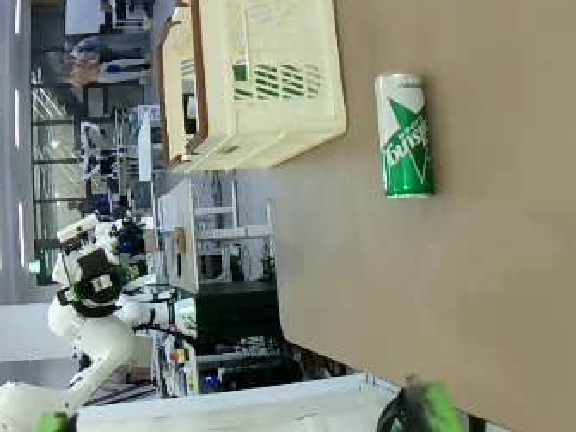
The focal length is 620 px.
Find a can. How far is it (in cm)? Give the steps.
Position in the image: (399, 92)
Edge pixels: (398, 74), (410, 196)
Apparent size = √((410 − 398)² + (196 − 74)²) = 123 px
Actual size ≈ 12.7 cm
Depth = focal length × actual size / apparent size = 620 × 12.7 / 123 = 64.0 cm
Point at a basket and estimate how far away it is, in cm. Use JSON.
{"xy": [246, 49], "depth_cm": 79.2}
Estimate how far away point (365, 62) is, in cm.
76.3
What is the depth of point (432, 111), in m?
0.631
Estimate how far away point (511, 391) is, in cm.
52.9
